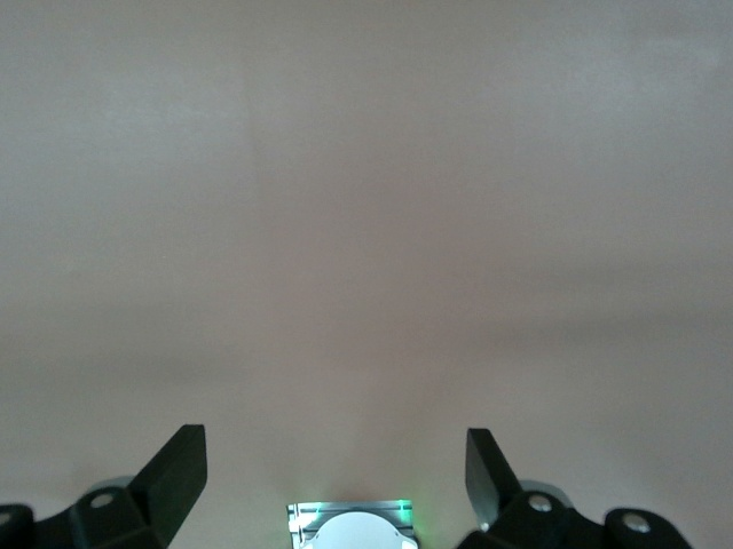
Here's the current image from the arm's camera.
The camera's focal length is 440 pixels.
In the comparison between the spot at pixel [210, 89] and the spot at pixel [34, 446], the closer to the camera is the spot at pixel [210, 89].
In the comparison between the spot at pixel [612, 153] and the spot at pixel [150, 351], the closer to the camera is the spot at pixel [612, 153].
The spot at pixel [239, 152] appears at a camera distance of 573 millimeters.
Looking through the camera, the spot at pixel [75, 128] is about 572 millimeters away.
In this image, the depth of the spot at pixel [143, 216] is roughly 597 millimeters.
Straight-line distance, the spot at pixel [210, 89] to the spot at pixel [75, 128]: 189 millimeters.
